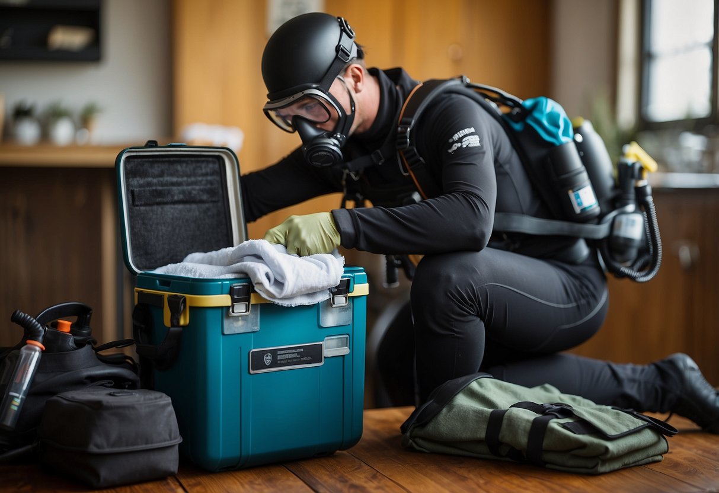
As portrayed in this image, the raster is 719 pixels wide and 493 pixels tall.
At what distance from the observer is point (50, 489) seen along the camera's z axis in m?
1.16

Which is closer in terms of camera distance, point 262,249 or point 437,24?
point 262,249

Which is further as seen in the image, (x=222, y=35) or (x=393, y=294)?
(x=222, y=35)

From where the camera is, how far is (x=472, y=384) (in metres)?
1.42

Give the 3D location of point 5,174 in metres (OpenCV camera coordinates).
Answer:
(-1.60, -0.33, 3.32)

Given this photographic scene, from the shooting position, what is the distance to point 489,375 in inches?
57.9

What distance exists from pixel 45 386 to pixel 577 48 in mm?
3517

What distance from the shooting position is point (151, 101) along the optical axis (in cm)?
366

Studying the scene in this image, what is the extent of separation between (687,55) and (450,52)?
1.15 meters

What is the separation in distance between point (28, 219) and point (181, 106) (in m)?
0.88

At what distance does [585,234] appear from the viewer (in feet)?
5.52

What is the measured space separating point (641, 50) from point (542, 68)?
549 millimetres

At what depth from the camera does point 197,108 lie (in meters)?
3.52

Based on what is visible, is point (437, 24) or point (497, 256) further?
point (437, 24)

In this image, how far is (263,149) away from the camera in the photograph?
3.58m

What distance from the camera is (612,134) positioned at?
3248 millimetres

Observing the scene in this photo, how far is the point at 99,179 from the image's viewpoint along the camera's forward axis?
11.1 ft

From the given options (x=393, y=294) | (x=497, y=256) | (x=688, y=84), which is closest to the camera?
(x=497, y=256)

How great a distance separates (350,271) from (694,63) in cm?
277

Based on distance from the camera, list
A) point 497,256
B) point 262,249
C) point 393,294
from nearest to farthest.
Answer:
point 262,249 < point 497,256 < point 393,294

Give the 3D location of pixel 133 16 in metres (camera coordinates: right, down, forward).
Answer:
(-1.11, -1.13, 3.61)

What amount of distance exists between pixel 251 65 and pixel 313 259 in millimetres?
2473

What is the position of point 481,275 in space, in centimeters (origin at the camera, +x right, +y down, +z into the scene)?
(24, 6, 146)
